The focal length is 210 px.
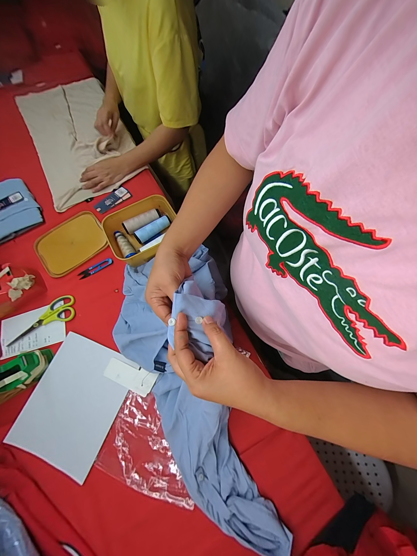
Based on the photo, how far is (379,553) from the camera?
0.334m

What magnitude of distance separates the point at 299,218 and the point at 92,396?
0.573 meters

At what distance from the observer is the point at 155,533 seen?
40.6cm

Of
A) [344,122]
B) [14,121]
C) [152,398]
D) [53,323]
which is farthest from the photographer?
[14,121]

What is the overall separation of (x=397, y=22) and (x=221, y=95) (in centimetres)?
89.9

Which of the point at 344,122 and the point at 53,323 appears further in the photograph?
the point at 53,323

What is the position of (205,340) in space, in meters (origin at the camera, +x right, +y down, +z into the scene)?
(-0.004, 0.087, 0.286)

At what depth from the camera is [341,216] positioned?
172 millimetres

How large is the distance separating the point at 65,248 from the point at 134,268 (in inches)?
9.53

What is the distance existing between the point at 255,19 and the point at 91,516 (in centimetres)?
141.4

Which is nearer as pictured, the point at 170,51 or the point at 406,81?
the point at 406,81

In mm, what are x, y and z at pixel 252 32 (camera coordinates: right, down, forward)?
(148, -825, 689)

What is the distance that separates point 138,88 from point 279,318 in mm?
781

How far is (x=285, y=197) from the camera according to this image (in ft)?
0.688

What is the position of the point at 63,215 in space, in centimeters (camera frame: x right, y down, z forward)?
(-46.9, -20.1, 66.4)

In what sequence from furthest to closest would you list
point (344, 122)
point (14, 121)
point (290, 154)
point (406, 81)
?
point (14, 121) → point (290, 154) → point (344, 122) → point (406, 81)

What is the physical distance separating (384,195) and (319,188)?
0.147 feet

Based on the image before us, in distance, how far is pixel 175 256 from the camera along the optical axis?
34.5cm

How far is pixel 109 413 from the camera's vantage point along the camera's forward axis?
47.5cm

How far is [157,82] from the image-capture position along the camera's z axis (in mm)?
541

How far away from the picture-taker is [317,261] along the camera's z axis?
0.684 feet

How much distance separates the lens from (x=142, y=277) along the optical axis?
541 millimetres

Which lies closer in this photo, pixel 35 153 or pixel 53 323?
pixel 53 323
